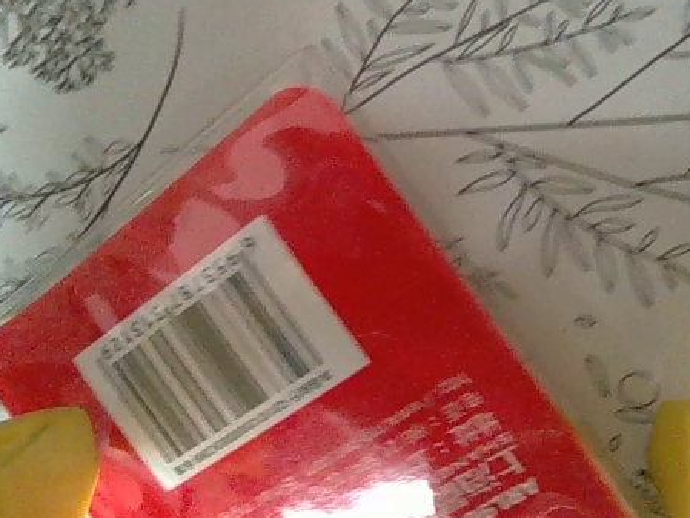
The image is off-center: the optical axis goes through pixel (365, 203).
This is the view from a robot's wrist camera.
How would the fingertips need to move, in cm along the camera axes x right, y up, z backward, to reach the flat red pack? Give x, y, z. [0.3, 1.5, 0.5]
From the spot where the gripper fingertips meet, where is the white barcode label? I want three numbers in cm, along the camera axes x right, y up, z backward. [-2.3, 1.3, 0.1]
